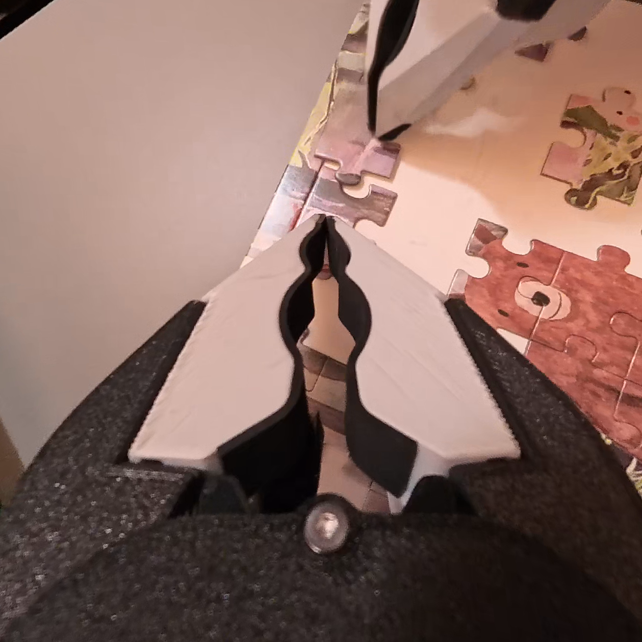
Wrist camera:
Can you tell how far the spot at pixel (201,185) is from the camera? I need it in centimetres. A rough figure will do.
16 cm
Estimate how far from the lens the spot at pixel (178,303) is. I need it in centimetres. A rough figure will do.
16 cm
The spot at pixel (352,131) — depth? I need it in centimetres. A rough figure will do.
15 cm
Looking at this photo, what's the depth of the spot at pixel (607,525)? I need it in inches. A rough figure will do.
2 in
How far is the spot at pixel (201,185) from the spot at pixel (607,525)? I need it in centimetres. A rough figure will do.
16 cm
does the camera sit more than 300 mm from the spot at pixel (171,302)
no
